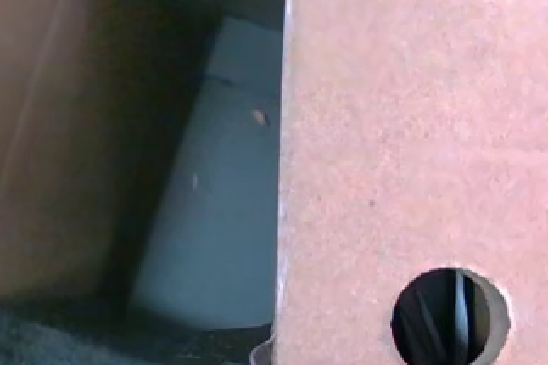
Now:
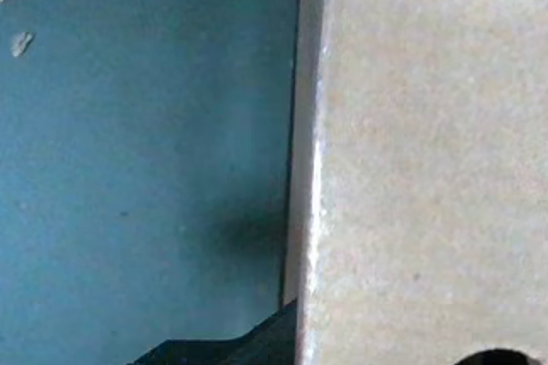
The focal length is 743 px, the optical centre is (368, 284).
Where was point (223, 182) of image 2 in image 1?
hidden
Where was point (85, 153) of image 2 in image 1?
hidden
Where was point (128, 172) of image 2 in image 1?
hidden
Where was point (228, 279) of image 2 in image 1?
hidden
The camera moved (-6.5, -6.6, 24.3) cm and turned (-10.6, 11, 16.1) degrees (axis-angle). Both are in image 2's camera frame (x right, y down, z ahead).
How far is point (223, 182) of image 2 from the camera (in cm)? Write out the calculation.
In image 1: hidden, so can't triangulate
Depth by eye: about 24.8 cm
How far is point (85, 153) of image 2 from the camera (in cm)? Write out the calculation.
In image 1: hidden, so can't triangulate
Depth by eye: about 23.6 cm
